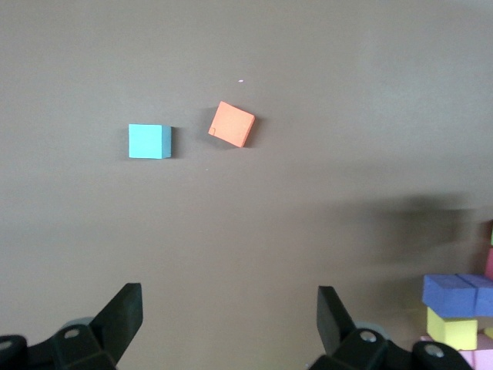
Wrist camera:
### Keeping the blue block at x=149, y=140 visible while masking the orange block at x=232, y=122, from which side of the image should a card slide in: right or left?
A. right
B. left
A. right

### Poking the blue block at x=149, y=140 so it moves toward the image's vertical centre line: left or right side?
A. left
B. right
A. left

